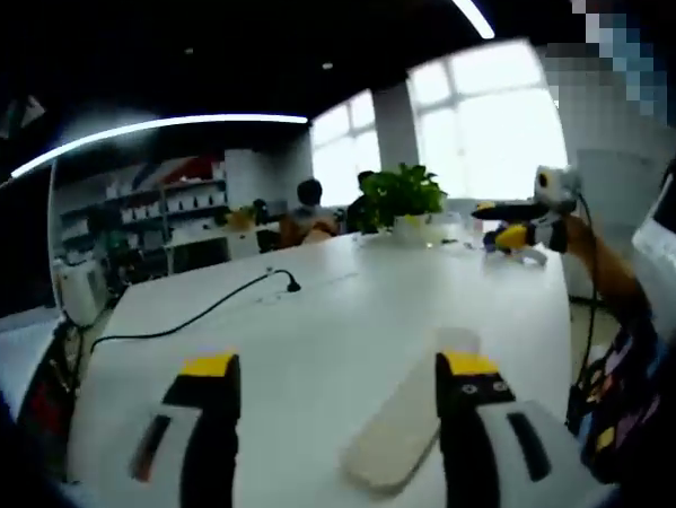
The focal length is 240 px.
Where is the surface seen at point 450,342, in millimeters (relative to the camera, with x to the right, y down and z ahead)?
(164, 130, 300)

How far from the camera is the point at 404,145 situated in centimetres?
261.4

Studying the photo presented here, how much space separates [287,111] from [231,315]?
4.21 m

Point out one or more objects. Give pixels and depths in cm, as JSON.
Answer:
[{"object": "white bench", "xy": [310, 311], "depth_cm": 46.4}, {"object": "potted plant", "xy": [403, 199], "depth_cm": 100.4}]

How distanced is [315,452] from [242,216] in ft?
9.53

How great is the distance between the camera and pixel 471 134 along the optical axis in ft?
6.45

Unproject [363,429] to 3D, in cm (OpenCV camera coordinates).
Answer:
(2.4, 16.8, 17.9)

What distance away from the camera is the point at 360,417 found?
0.646 feet

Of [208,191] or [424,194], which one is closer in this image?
[424,194]

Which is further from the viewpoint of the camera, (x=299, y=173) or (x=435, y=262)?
(x=299, y=173)

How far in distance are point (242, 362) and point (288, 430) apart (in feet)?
0.48

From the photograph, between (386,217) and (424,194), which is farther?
(386,217)

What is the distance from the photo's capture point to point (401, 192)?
1.00 metres

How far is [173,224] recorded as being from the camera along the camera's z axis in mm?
3614

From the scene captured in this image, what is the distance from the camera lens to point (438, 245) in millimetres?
949

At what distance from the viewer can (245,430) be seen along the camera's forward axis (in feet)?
0.58

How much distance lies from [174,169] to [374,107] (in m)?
3.78

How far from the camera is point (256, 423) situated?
0.617ft
